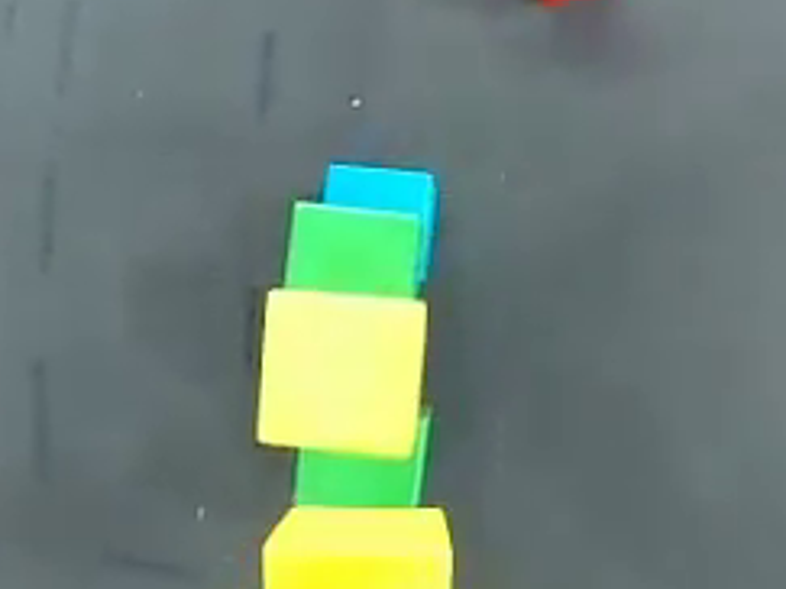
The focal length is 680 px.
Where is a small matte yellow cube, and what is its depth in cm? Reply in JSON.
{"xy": [341, 357], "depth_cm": 13.0}
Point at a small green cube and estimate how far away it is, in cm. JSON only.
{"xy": [341, 247], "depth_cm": 15.8}
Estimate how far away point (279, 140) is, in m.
0.22
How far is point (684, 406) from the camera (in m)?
0.20
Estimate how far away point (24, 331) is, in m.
0.24
